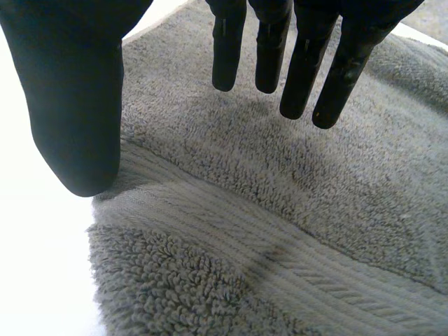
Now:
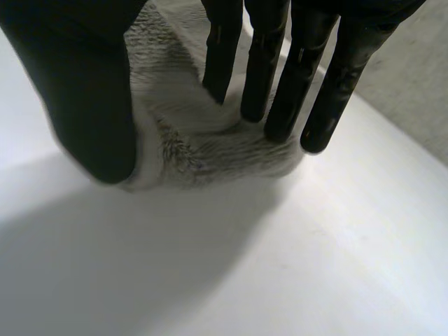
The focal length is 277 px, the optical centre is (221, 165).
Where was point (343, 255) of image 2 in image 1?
out of view
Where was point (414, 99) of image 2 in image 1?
out of view
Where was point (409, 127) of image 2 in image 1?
out of view
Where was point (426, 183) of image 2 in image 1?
out of view
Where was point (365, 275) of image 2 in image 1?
out of view
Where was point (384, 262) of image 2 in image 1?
out of view
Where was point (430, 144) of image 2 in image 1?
out of view
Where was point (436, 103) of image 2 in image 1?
out of view
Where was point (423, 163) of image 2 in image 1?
out of view
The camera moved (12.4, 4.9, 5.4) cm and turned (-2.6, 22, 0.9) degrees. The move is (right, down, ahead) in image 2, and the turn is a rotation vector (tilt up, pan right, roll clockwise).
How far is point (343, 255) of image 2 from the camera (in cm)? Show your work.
Same point in image 1: out of view, so can't triangulate
Depth ≈ 31.9 cm
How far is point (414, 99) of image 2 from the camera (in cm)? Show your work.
Same point in image 1: out of view, so can't triangulate
Depth ≈ 57.4 cm
